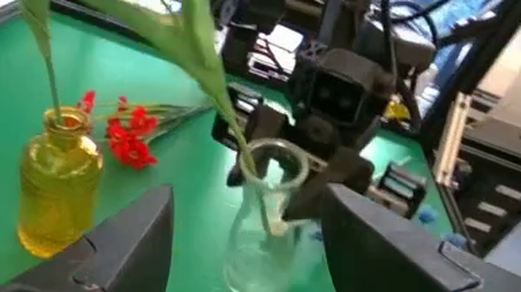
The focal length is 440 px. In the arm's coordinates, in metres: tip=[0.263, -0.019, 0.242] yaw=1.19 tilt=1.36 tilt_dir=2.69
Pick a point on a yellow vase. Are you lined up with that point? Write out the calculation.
Yellow vase: at (59, 182)
Going straight down, the gripper lands: below the image
Error right in the image: about -0.080 m
Error up in the image: about 0.187 m
Image right, in the arm's axes = (cos(yaw), sin(yaw)) = (cos(1.19), sin(1.19)) = (0.372, 0.928)
Image up, in the arm's axes = (-sin(yaw), cos(yaw)) = (-0.928, 0.372)
Move = error right * image right + error up * image up = -0.080 * (0.372, 0.928) + 0.187 * (-0.928, 0.372) = (-0.203, -0.005) m
Goal = tip + move = (0.263, -0.019) + (-0.203, -0.005) = (0.060, -0.024) m
Length of the move = sqrt((-0.203)^2 + (-0.005)^2) = 0.203 m
Lined up (within 0.02 m)? 0.203 >= 0.02, so no
